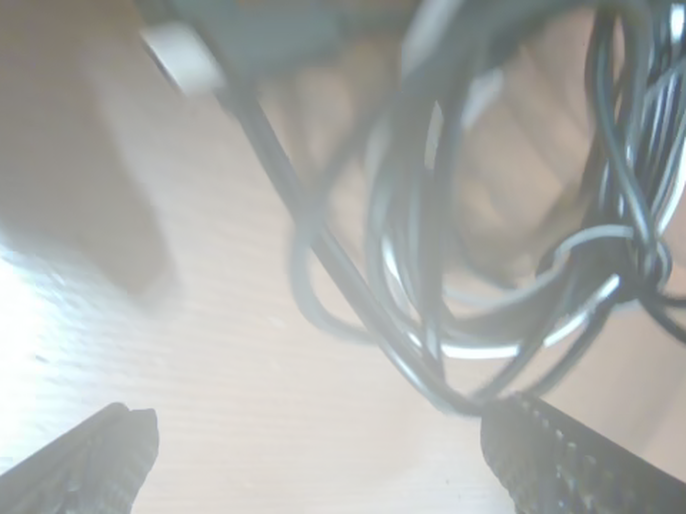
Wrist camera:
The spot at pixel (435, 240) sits 11.6 cm from the camera.
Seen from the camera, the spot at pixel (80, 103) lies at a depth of 8.0 cm.
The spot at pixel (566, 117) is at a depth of 14.0 cm.
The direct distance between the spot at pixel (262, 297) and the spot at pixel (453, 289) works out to 6.9 cm.
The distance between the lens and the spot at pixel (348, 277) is 11.8 cm.
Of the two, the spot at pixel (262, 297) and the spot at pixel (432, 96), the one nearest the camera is the spot at pixel (432, 96).
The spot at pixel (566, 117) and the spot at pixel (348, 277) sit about 8.2 cm from each other.
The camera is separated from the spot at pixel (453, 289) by 15.9 cm.
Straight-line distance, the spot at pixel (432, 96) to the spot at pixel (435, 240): 3.4 cm.
